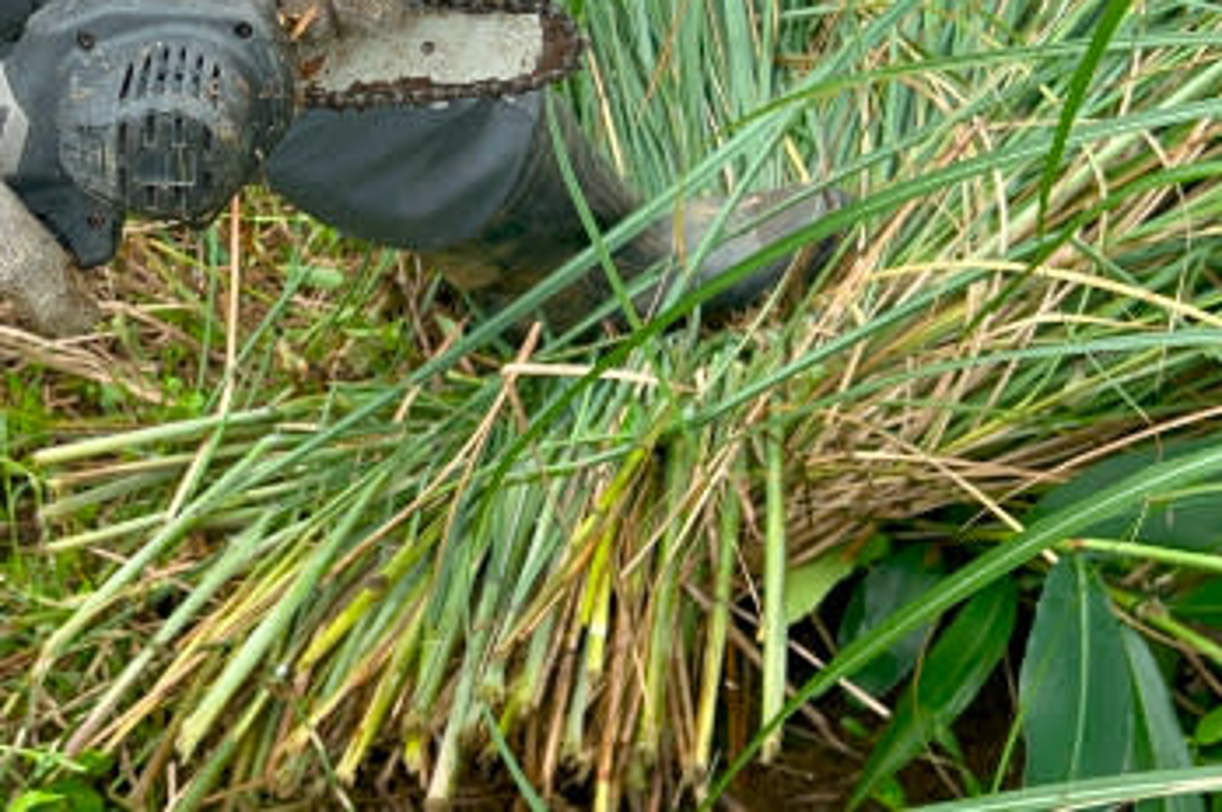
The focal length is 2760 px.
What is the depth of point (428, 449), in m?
1.28
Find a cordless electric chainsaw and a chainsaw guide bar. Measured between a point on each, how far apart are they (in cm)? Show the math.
Cordless electric chainsaw: at (57, 145), depth ≈ 93.9 cm
Chainsaw guide bar: at (442, 54), depth ≈ 102.1 cm
Difference in the image plane ≈ 14.3 cm
Depth difference = 102.1 − 93.9 = 8.2 cm
Straight-line distance = √(difference in the image plane² + depth difference²) = √(14.3² + 8.2²) = 16.5 cm
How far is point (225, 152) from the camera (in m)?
0.92
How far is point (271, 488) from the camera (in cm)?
130.5
